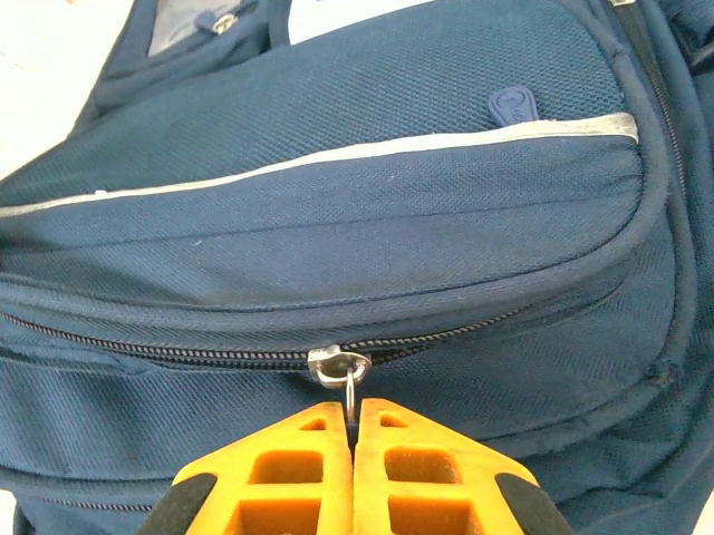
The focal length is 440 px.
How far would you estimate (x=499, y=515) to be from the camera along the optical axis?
0.173 feet

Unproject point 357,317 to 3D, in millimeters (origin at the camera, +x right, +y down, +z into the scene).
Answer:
(0, 12, 104)

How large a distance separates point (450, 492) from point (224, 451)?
0.117ft

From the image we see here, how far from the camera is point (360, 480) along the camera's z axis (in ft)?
0.200

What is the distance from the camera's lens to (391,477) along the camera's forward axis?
0.071 metres

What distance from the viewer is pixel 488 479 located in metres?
0.060

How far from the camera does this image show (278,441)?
0.073 metres

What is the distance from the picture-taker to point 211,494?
0.059 metres

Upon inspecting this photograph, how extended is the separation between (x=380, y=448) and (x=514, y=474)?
0.020 meters

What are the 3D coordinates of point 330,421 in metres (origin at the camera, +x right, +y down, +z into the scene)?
(-0.005, 0.029, 0.081)

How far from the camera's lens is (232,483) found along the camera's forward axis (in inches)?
2.41

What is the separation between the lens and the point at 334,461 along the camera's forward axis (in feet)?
0.219
